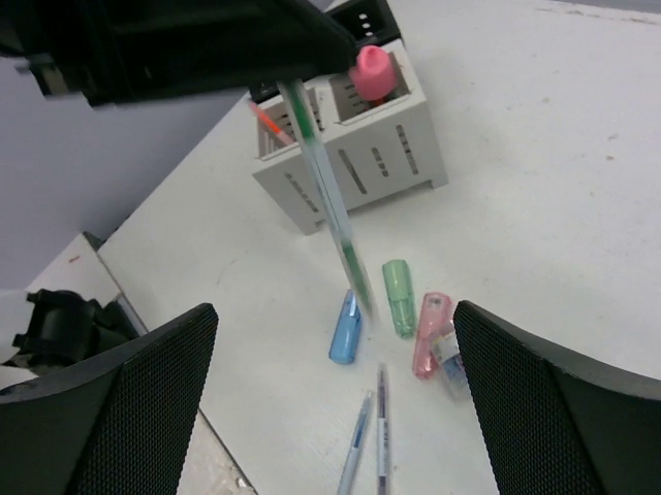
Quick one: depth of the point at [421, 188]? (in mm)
486 mm

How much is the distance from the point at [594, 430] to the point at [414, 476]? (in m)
0.325 m

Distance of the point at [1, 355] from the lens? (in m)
0.383 m

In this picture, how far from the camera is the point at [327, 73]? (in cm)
14.8 cm

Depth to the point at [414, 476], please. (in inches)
13.8 in

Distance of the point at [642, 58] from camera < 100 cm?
yes

